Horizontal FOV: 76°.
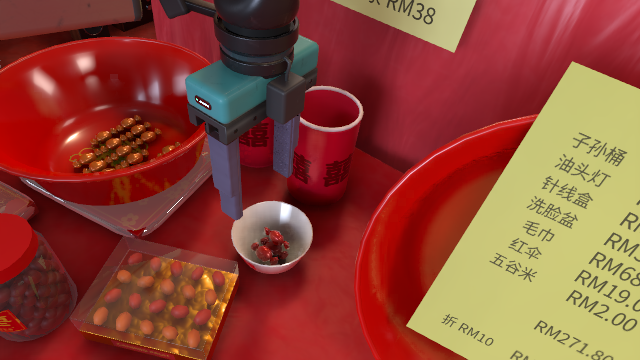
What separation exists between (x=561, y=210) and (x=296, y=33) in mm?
277

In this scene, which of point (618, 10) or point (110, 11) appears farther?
point (618, 10)

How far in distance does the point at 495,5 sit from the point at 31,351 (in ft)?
2.499

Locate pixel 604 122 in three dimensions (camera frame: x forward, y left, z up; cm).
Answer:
(33.2, -23.1, 4.7)

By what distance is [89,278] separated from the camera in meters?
0.568

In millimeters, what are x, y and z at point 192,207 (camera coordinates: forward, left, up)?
(672, 209, -45)

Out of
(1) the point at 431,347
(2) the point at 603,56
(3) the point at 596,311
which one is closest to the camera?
(3) the point at 596,311

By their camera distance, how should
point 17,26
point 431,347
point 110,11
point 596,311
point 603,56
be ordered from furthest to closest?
point 603,56 → point 431,347 → point 596,311 → point 110,11 → point 17,26

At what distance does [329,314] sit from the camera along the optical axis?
0.569 metres

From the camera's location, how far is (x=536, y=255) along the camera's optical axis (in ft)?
1.248

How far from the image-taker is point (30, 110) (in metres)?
0.646

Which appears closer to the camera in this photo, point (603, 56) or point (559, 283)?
point (559, 283)

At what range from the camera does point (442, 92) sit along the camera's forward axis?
2.339 ft

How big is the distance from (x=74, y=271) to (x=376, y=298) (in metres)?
0.423

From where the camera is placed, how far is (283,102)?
0.350 m

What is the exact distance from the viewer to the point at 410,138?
80.9 cm

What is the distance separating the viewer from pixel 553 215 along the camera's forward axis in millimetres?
366

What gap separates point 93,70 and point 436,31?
577 millimetres

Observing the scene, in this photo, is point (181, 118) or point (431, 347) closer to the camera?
point (431, 347)

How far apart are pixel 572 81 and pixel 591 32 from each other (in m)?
0.283

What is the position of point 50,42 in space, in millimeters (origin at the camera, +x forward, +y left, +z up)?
(1317, 868, 443)

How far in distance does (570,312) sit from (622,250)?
0.076 metres

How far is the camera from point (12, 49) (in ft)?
4.162
